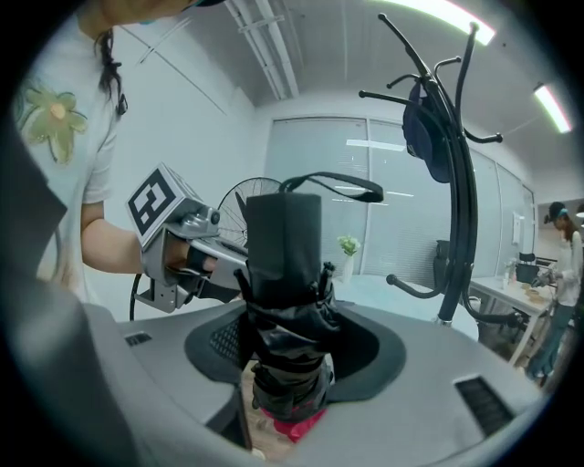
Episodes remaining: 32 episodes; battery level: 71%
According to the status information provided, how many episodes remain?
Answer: 32 episodes
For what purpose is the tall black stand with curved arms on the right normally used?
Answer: It is normally used for hanging coats, hats and similar items.
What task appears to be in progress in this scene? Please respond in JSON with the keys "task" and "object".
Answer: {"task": "handling an item with hand-held grippers", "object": "folded black umbrella"}
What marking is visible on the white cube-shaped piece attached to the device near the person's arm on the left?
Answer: It bears a black-and-white square marker pattern.
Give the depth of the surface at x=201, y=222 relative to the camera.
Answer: 13.6 cm.
